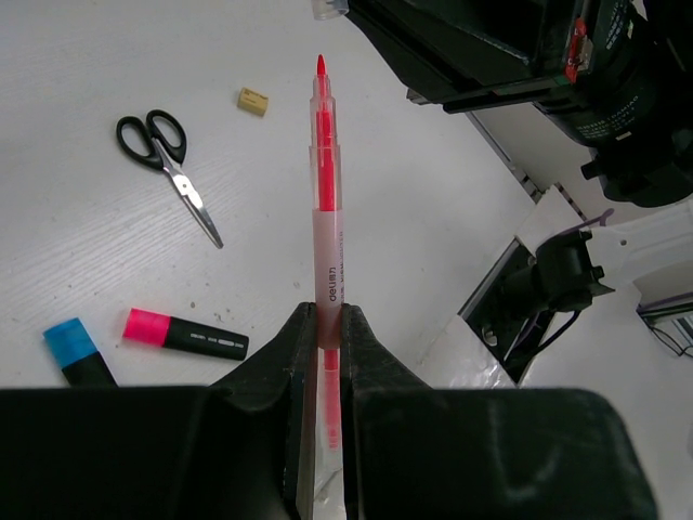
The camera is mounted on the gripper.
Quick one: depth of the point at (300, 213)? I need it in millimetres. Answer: 484 mm
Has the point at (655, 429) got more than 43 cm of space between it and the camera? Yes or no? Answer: Yes
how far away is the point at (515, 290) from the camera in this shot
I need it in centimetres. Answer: 56.9 cm
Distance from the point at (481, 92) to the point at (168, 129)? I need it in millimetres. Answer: 373 mm
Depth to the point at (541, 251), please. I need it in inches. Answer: 20.6 in
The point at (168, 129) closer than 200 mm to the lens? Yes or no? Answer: No
